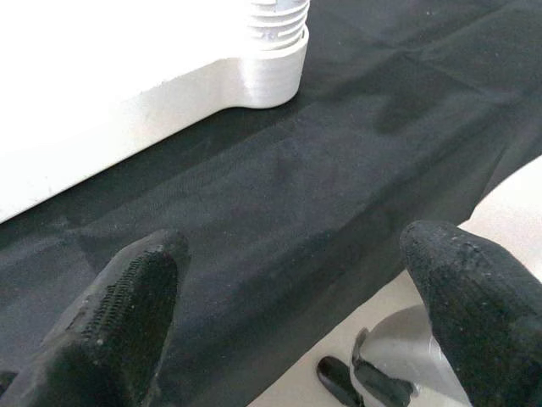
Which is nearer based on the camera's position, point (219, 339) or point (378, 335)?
point (219, 339)

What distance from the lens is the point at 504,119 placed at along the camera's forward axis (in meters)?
0.290

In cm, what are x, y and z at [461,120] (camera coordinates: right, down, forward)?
(15.3, -6.8, 28.2)

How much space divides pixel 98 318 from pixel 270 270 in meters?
0.146

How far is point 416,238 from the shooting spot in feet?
0.310

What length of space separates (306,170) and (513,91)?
0.218m

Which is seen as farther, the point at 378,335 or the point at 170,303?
the point at 378,335

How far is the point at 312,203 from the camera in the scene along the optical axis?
0.745 feet

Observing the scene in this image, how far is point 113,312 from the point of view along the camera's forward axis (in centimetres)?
6.4

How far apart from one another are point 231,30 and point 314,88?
0.105 m

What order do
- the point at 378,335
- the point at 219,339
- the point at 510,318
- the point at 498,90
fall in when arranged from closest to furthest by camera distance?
the point at 510,318 < the point at 219,339 < the point at 498,90 < the point at 378,335

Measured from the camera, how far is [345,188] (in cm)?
23.6

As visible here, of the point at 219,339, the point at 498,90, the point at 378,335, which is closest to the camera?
the point at 219,339

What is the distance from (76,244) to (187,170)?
0.081 m

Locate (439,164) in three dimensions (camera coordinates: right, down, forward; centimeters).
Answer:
(12.5, -2.9, 26.0)

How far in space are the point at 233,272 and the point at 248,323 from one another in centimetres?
3.0

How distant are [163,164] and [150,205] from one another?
0.033m

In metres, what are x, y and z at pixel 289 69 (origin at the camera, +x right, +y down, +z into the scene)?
(0.010, -0.094, 0.241)

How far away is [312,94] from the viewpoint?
28.7 centimetres

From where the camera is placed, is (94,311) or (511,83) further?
(511,83)

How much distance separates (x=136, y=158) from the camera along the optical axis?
0.787 ft

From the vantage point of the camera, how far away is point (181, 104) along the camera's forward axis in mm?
235

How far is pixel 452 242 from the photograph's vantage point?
81 mm
